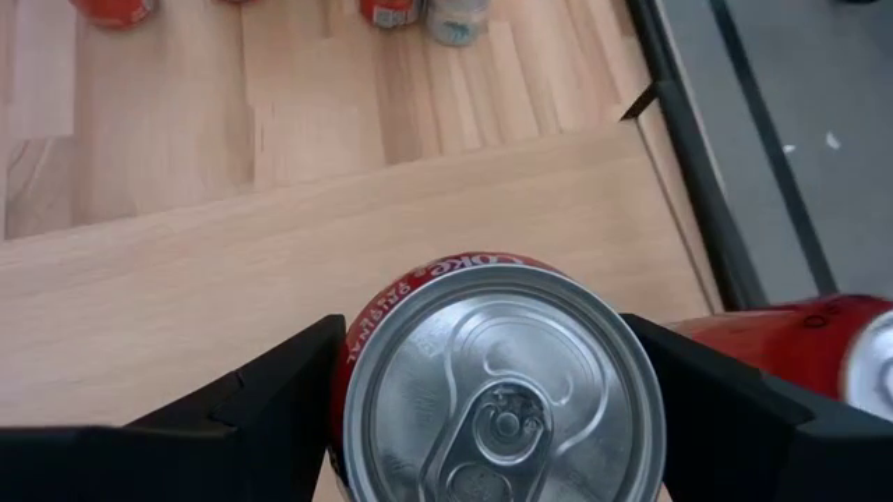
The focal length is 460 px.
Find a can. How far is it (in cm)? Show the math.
Position in the image: (497, 405)
Edge pixels: (334, 377), (655, 377)
Size in the image = 655 - 334 = 321 px
Real size ≈ 5.5 cm
Distance = focal length · real size / size in the image = 460 · 5.5 / 321 = 7.9 cm
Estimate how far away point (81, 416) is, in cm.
19.2
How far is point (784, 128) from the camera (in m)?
1.513
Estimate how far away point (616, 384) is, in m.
0.076
